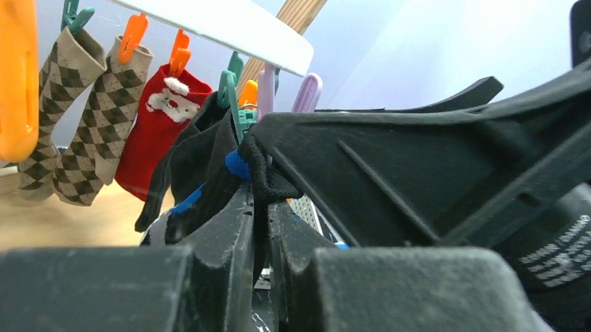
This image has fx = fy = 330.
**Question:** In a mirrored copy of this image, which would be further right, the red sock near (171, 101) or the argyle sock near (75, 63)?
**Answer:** The argyle sock

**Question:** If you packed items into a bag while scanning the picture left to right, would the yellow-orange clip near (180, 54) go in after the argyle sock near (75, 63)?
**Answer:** Yes

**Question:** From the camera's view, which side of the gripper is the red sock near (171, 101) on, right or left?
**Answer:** Left

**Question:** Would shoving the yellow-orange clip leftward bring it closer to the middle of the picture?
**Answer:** No

